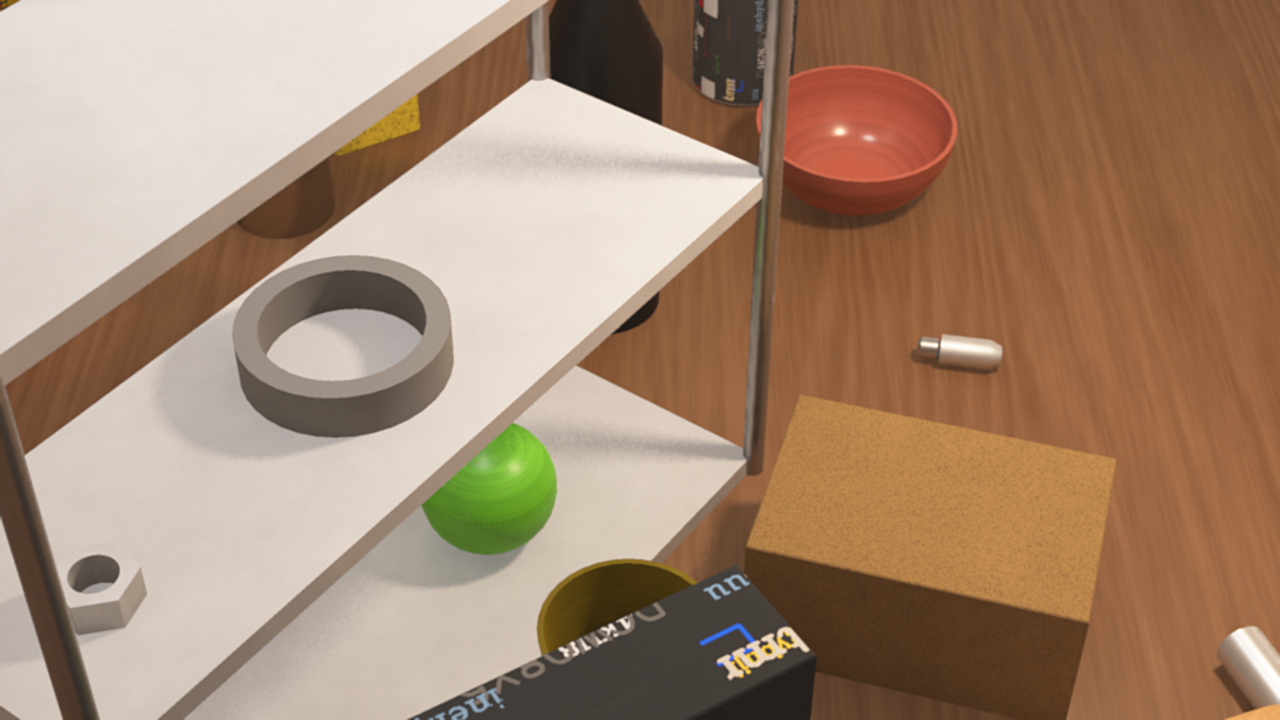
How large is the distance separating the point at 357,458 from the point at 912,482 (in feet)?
1.041

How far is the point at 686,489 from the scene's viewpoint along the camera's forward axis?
3.724ft

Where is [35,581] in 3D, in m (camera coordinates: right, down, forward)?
(-0.201, 0.074, 0.660)

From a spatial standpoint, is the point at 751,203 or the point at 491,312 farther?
the point at 751,203

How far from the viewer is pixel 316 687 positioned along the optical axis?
3.373 ft

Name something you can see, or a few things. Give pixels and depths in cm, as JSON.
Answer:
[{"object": "plug", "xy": [961, 351], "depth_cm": 121.8}]

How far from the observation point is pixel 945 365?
1232 millimetres

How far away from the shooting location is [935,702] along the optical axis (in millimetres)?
1038

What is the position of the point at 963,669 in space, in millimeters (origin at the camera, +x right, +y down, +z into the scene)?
(166, 158, 1016)

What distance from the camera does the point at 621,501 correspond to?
1128 millimetres

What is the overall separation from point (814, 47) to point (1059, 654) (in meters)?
0.640

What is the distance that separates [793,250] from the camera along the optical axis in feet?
4.316

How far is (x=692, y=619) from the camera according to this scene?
2.336ft

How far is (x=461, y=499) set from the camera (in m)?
1.052

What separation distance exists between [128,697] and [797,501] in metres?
0.385

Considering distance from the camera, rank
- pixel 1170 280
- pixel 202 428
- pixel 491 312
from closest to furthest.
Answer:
pixel 202 428 → pixel 491 312 → pixel 1170 280

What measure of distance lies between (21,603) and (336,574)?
4.97 inches

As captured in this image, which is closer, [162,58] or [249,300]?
[162,58]
